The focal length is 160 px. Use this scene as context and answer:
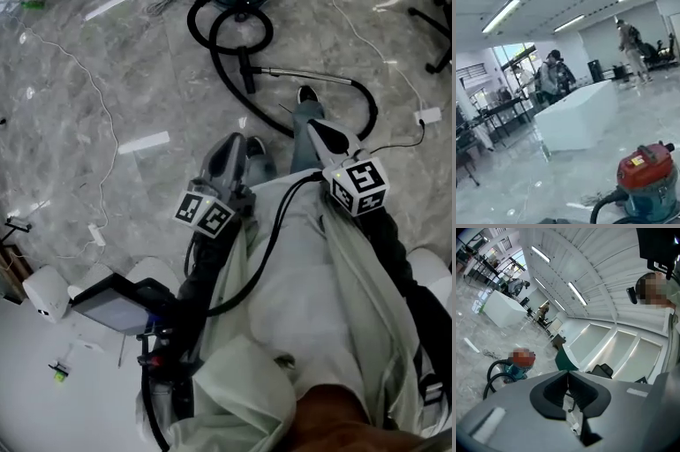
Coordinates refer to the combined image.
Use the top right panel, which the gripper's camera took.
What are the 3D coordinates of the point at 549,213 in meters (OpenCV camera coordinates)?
(-0.139, 0.820, 1.160)

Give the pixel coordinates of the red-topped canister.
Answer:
(647,183)

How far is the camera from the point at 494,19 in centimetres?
309.8

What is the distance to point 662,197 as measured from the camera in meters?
0.65

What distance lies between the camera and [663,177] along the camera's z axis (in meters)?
0.68

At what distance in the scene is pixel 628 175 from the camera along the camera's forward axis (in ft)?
2.42

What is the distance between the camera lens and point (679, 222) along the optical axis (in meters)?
0.73

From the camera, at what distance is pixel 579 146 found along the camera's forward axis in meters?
2.07

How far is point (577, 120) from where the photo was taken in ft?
6.45

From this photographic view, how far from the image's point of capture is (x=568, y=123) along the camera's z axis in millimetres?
2028
